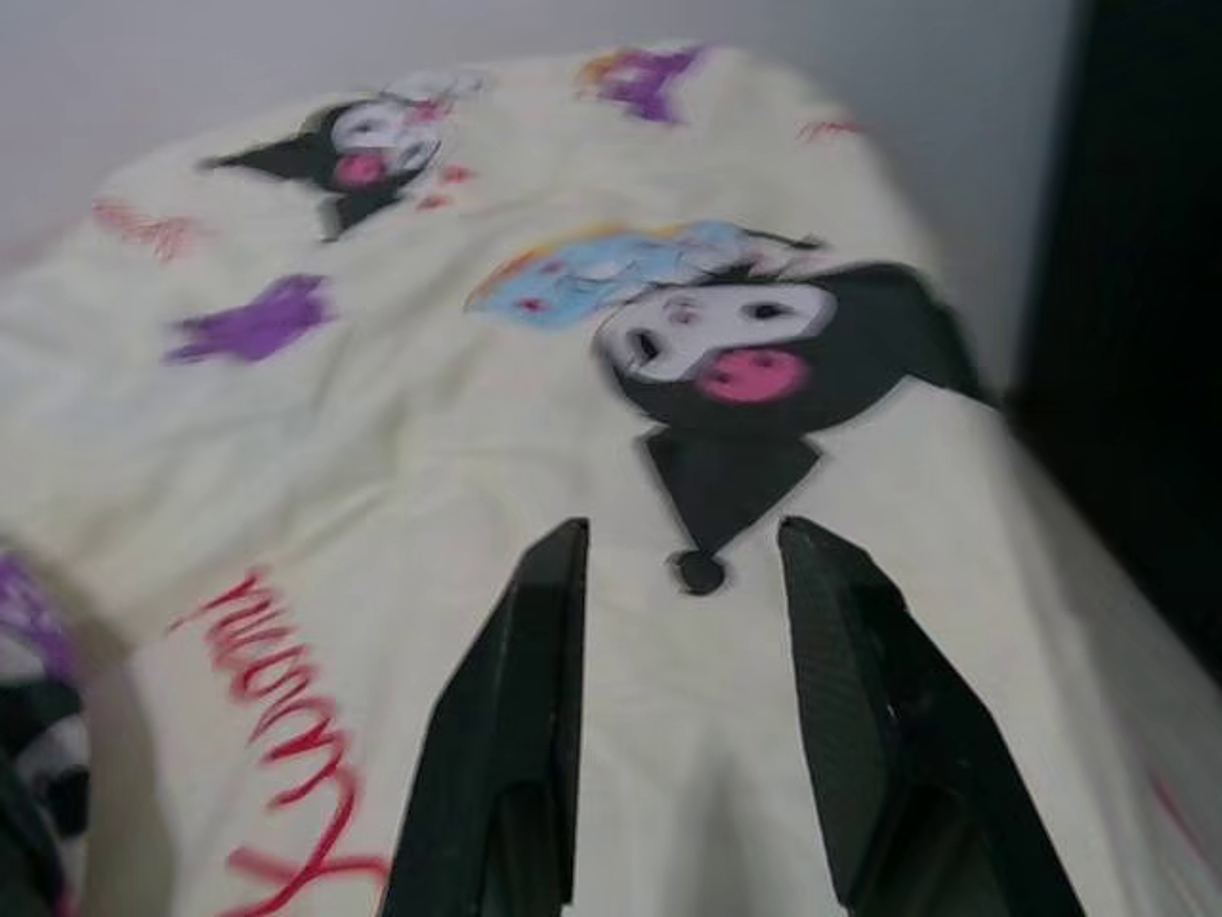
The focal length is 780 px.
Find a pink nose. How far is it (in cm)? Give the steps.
Pixel: (745, 377)
Opposite edges: (699, 377), (804, 377)
Span in the image = 804 - 699 = 105 px
Physical span ≈ 4.3 cm
Distance = focal length * physical span / span in the image = 780 * 4.3 / 105 = 31.9 cm
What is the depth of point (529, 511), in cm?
27.4
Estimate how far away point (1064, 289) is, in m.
0.89
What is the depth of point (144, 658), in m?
0.24
